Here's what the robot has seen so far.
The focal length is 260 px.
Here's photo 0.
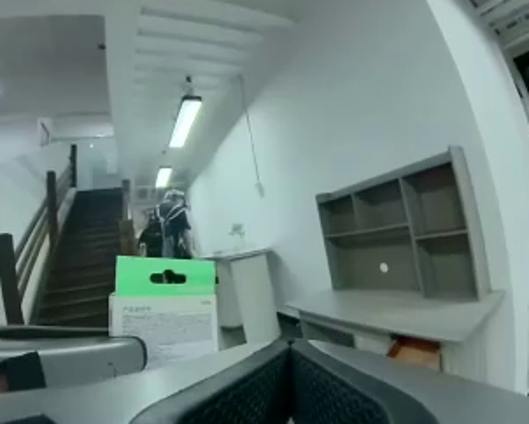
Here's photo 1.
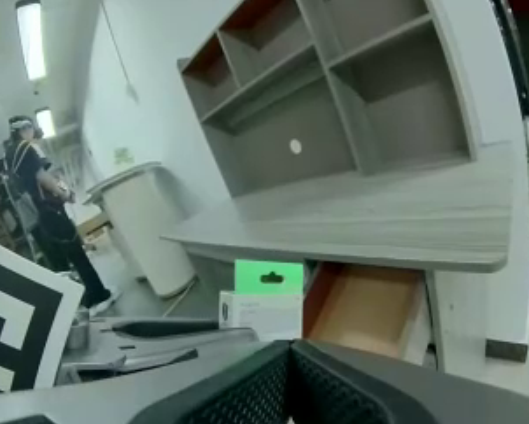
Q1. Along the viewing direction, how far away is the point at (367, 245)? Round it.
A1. 11 in

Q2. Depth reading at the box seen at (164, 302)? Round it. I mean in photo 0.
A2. 6 in

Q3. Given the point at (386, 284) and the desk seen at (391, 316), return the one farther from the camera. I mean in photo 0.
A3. the point at (386, 284)

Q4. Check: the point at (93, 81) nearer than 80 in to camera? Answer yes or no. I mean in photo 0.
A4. no

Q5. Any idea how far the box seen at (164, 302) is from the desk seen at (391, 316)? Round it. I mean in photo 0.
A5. 35 in

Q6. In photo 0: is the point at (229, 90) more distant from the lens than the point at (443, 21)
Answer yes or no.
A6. yes

